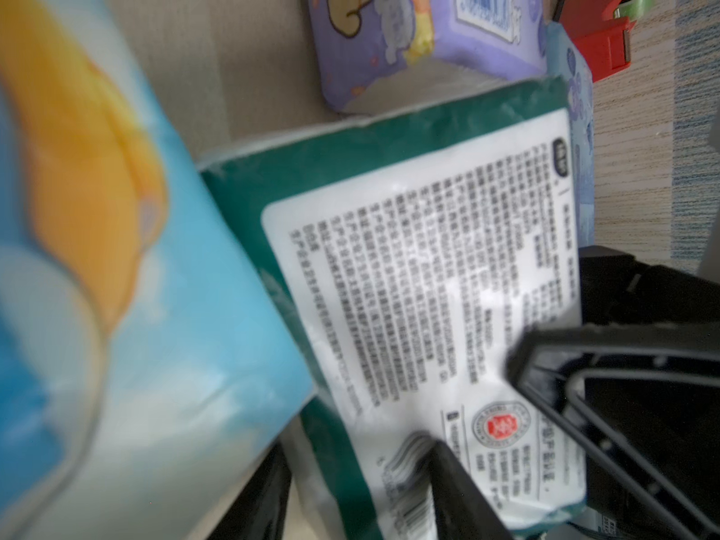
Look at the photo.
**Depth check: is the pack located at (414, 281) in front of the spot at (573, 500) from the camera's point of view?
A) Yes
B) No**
A

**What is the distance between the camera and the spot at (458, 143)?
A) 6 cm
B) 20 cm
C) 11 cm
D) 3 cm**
A

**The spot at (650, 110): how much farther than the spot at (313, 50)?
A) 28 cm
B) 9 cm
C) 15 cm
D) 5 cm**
A

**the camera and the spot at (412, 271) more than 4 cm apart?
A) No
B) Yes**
B

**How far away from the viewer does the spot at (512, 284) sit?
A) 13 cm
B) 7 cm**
B

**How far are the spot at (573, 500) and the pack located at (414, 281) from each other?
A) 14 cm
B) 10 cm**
B

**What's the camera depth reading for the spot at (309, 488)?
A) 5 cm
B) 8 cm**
B

